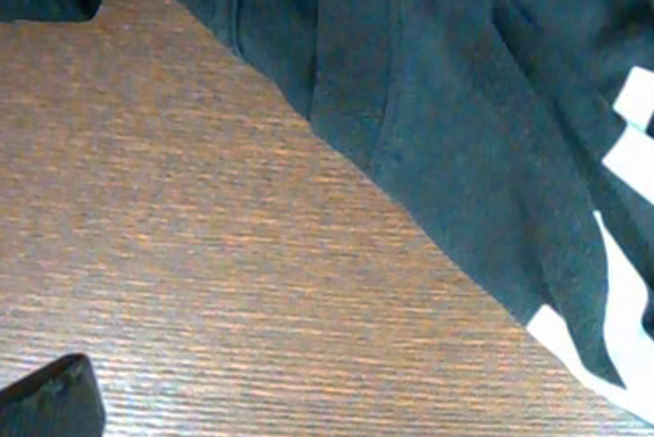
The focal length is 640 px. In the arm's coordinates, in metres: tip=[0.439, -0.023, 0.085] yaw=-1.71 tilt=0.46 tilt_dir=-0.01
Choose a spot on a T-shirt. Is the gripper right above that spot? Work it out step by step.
T-shirt: pixel (649, 22)
Going straight down, the gripper lands at: (432, 275)
Gap right in the image ≈ 0.056 m
Gap up in the image ≈ 0.070 m
Image right, in the arm's axes = (cos(yaw), sin(yaw)) = (cos(-1.71), sin(-1.71)) = (-0.139, -0.990)
Image up, in the arm's axes = (-sin(yaw), cos(yaw)) = (0.990, -0.139)
Move = gap right × image right + gap up × image up = 0.056 × (-0.139, -0.990) + 0.070 × (0.990, -0.139) = (0.062, -0.065) m
New position = tip + move = (0.439, -0.023) + (0.062, -0.065) = (0.501, -0.088) m
Length of the move = √(0.062² + (-0.065)²) = 0.090 m
Lined up (within 0.02 m)? 0.090 ≥ 0.02, so no
